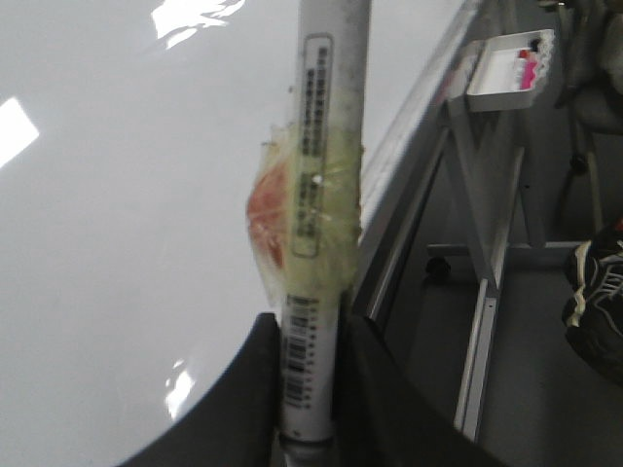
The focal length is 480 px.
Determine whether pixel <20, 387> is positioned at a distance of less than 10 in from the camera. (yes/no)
Yes.
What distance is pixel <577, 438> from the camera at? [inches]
Approx. 39.6 in.
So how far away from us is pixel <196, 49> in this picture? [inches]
Approx. 12.1 in.
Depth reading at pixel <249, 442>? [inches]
Approx. 2.6 in.
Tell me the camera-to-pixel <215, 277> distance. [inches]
Approx. 9.2 in.
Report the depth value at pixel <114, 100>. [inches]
Approx. 10.2 in.
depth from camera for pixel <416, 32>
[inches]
Approx. 18.2 in.
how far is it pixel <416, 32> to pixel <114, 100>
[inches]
Approx. 12.2 in.
